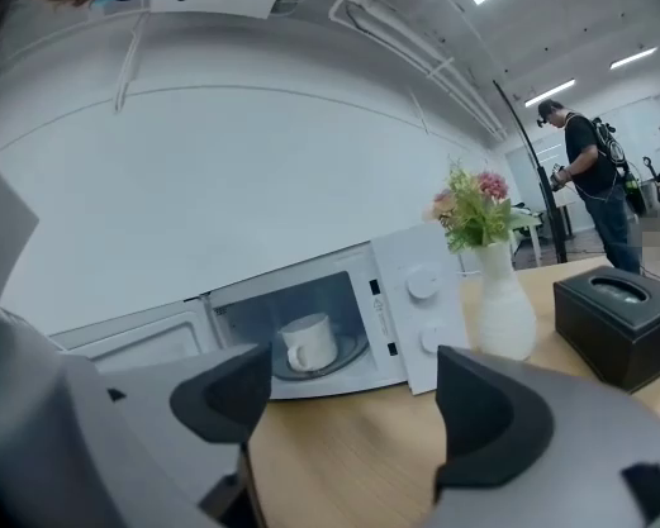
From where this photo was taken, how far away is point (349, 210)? 109.9 cm
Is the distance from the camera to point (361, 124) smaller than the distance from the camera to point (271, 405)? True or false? false
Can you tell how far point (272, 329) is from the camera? 54.4 cm
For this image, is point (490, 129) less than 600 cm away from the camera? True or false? true
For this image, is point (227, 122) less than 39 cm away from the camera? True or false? false
